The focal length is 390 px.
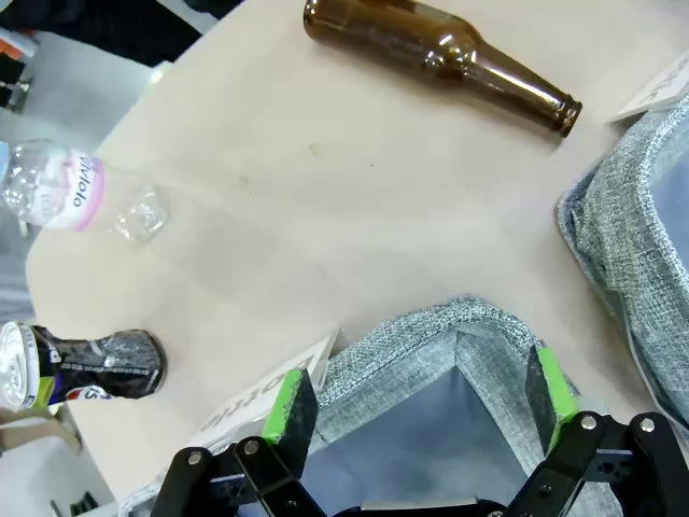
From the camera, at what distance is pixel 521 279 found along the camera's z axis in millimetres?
225

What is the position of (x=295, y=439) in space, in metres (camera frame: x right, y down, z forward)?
(-0.015, 0.052, 0.108)

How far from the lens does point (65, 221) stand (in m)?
0.22

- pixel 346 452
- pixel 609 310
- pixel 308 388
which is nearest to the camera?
pixel 308 388

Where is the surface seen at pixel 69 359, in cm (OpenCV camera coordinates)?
(-18.8, 6.4, 21.4)

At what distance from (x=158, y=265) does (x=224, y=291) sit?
72 millimetres

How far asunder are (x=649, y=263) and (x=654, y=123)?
6.7 centimetres

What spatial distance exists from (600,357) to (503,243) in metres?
0.10

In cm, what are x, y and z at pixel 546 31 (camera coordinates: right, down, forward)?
(15.1, -17.5, 22.8)

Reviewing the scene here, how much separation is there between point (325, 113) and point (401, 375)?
0.19 meters

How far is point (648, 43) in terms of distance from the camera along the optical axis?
202 millimetres

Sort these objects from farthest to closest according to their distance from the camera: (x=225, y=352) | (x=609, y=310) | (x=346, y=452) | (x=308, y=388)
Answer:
(x=225, y=352), (x=346, y=452), (x=609, y=310), (x=308, y=388)

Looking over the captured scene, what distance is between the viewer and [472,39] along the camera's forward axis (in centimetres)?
20.0

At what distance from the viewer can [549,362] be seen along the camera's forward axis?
115 mm

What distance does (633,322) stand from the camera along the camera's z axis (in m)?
0.15

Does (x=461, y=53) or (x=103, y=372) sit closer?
(x=461, y=53)

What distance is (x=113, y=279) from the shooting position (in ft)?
1.05

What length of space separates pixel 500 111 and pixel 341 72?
12.0cm

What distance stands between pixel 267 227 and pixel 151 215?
4.59 inches

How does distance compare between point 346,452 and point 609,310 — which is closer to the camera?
point 609,310

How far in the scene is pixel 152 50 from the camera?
1.07 meters

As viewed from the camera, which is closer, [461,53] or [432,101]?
[461,53]

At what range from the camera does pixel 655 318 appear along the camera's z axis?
0.14m
